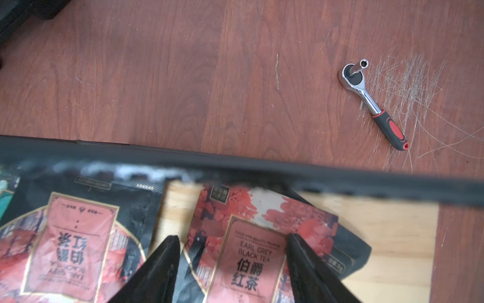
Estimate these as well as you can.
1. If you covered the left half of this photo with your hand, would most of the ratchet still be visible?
yes
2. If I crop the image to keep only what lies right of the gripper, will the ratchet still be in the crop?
yes
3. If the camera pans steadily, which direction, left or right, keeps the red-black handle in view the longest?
right
